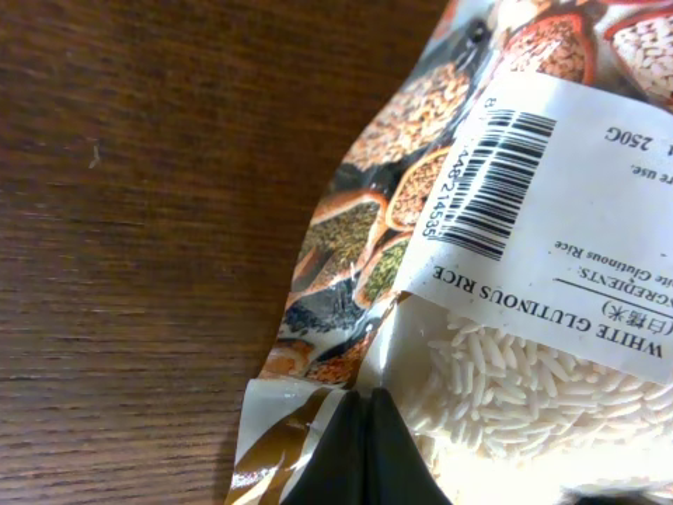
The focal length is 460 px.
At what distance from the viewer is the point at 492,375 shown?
8.0cm

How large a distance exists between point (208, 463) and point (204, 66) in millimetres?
74

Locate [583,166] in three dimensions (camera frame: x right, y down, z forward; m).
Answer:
(0.041, -0.014, 0.073)

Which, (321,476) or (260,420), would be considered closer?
(321,476)

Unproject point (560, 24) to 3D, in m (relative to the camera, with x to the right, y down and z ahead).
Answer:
(0.037, -0.038, 0.073)

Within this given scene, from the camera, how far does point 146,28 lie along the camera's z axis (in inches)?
2.60

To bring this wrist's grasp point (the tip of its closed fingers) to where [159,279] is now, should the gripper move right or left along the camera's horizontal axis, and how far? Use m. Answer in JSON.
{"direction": "left", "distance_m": 0.036}

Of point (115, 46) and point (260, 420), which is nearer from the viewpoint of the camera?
point (115, 46)

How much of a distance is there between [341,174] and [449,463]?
0.060 meters

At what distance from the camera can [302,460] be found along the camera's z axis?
88mm

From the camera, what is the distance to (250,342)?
0.085 m

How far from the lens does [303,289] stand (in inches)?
3.24

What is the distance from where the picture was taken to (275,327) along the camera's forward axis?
85mm

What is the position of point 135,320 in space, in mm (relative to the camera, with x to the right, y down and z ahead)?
(-34, 11, 79)

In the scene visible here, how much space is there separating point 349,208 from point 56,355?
0.179ft

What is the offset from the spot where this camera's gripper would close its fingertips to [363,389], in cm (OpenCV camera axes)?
(-0.1, -0.8, -0.8)

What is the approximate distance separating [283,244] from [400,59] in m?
0.037

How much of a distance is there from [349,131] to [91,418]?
0.068 m

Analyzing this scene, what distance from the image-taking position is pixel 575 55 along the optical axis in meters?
0.072

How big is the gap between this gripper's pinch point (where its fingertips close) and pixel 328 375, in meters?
0.016

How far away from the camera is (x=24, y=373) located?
7.8 centimetres

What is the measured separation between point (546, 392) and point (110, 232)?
0.079 m

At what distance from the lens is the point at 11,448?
0.268 ft

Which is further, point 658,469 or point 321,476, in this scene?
point 658,469
